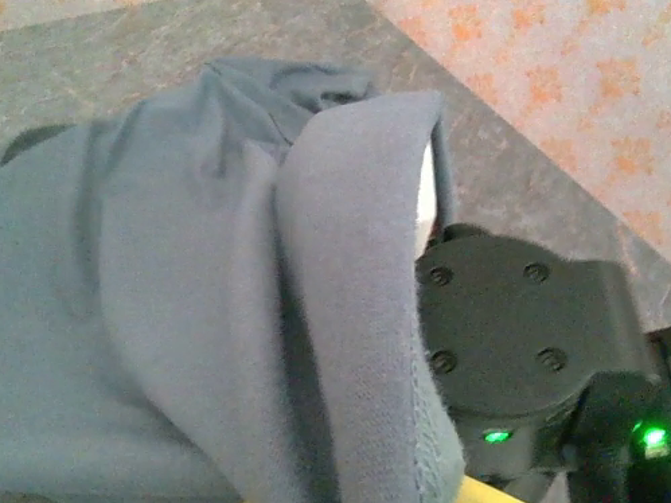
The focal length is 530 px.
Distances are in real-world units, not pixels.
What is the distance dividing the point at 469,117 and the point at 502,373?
1.886 ft

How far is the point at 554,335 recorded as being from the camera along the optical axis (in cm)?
13.2

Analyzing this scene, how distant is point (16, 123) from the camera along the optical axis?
488 millimetres

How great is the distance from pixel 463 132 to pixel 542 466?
0.521 m

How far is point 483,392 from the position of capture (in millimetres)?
126

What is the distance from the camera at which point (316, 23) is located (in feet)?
2.276

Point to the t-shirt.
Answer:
[178,291]

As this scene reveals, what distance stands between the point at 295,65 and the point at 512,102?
12.07 inches

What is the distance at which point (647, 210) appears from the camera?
2.089 ft

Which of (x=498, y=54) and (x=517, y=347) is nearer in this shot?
(x=517, y=347)

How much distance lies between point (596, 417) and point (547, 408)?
1.35 inches

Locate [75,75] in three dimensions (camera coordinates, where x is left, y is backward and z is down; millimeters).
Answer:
(255, -539, -173)

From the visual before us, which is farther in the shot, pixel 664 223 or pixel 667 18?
pixel 664 223

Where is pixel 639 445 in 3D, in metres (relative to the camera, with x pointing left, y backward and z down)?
(-0.105, -0.173, 0.067)

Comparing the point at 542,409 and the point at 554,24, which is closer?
the point at 542,409

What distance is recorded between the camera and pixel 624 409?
139 mm

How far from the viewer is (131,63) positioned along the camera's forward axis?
0.568m

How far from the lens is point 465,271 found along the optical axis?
148mm
